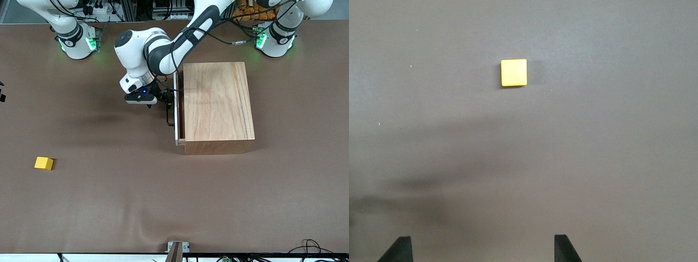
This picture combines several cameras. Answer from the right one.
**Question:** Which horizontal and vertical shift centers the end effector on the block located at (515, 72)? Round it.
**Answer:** 0.05 meters right; 0.18 meters up

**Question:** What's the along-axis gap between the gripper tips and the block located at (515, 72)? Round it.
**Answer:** 0.35 meters

